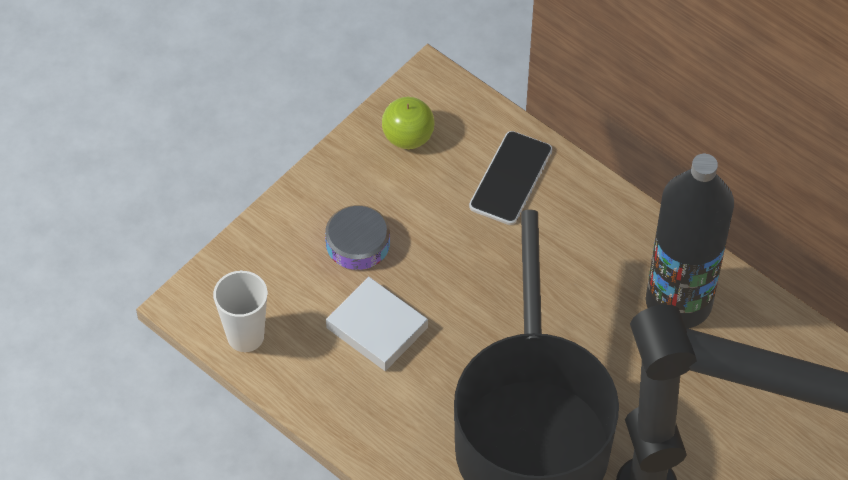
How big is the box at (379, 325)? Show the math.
Actual size: about 10.4 cm
Edge pixels: (345, 300), (408, 347)
Size in the image = sqrt((408 - 345)^2 + (347 - 300)^2) = 79 px
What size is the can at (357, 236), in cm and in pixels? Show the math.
Actual size: about 8.8 cm
Edge pixels: (357, 205), (357, 269)
Size in the image = 269 - 205 = 64 px
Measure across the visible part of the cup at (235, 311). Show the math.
Actual size: about 5.9 cm
Edge pixels: (218, 311), (265, 311)
Size in the image = 265 - 218 = 47 px
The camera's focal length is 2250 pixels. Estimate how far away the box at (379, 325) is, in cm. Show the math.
Distance from the camera = focal length * actual size / size in the image = 2250 * 10.4 / 79 = 296.2 cm
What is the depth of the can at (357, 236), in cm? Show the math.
Distance from the camera = focal length * actual size / size in the image = 2250 * 8.8 / 64 = 309.4 cm
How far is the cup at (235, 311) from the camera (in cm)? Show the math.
Distance from the camera = focal length * actual size / size in the image = 2250 * 5.9 / 47 = 282.4 cm
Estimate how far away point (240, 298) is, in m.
2.882
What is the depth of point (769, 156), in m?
3.258
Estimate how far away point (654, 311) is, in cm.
246.1
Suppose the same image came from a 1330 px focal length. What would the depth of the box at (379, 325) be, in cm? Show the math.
Distance from the camera = focal length * actual size / size in the image = 1330 * 10.4 / 79 = 175.1 cm
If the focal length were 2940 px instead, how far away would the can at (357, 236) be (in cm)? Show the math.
Distance from the camera = focal length * actual size / size in the image = 2940 * 8.8 / 64 = 404.3 cm
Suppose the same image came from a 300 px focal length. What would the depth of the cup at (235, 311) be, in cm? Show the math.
Distance from the camera = focal length * actual size / size in the image = 300 * 5.9 / 47 = 37.7 cm
